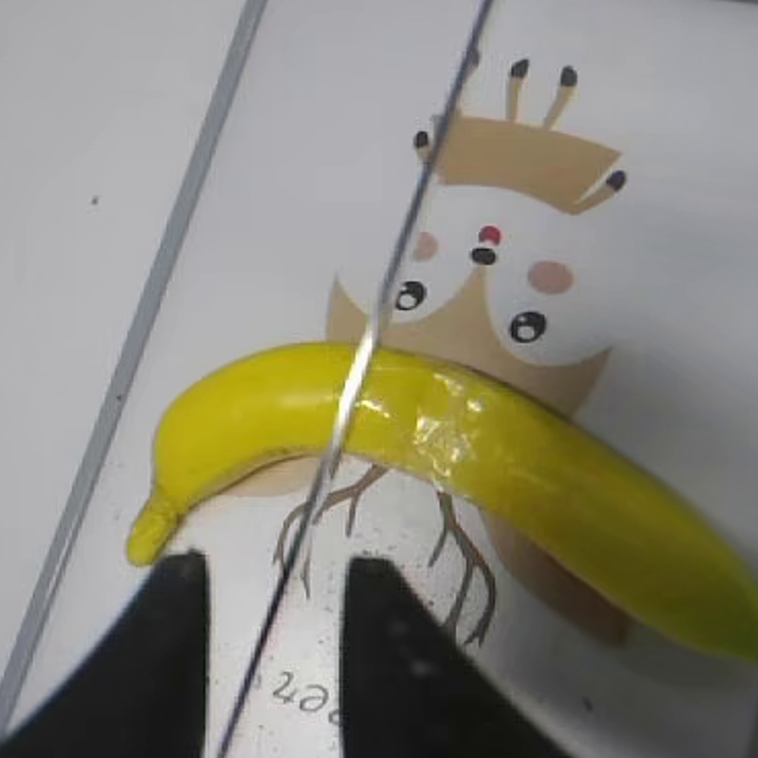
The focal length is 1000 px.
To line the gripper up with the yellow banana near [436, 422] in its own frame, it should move 4.7cm to the right and 4.1cm down.
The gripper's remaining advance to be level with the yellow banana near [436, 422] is 15.8cm.
